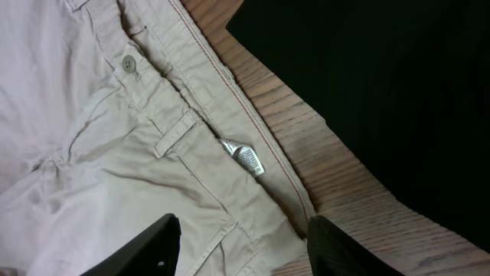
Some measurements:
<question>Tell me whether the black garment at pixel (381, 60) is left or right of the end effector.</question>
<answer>That's right.</answer>
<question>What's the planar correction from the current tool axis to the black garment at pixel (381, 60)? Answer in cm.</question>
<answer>Shift 8.7 cm right and 5.0 cm up.</answer>
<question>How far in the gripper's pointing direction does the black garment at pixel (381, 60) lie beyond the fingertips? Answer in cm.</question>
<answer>9.0 cm more.</answer>
